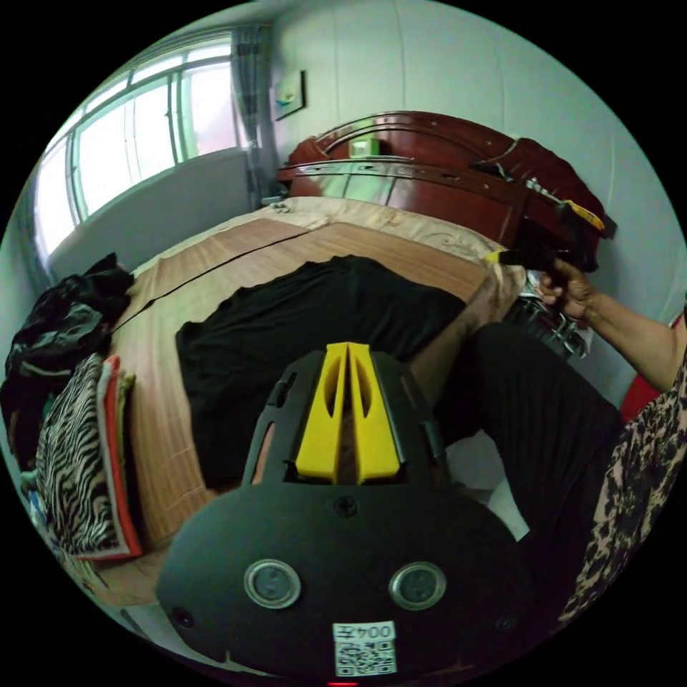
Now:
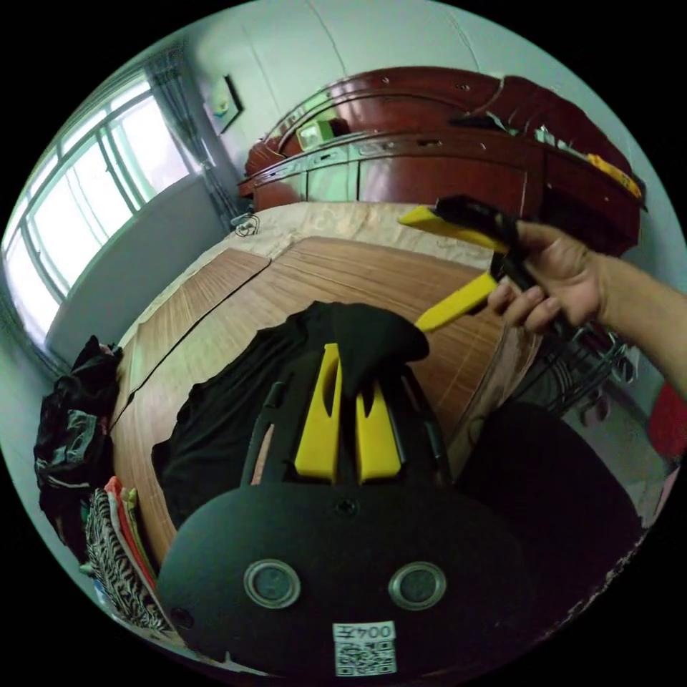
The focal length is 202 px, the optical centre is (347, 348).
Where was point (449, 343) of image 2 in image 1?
[443, 286]
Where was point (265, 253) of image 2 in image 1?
[302, 225]
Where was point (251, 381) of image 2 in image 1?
[302, 285]
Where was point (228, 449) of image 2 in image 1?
[277, 320]
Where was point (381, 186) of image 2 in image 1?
[406, 199]
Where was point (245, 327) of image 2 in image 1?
[292, 261]
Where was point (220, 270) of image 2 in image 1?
[257, 229]
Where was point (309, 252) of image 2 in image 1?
[344, 231]
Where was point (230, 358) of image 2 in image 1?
[278, 275]
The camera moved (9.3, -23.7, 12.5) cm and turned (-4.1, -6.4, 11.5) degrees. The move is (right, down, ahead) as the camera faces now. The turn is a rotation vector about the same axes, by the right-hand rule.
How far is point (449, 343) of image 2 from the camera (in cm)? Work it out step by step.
Same point in image 1: (443, 286)
Lens distortion: too large to triangulate
Depth by eye ≈ 30.9 cm
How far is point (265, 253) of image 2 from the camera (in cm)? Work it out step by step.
Same point in image 1: (302, 225)
Lens distortion: too large to triangulate
Depth by eye ≈ 74.9 cm
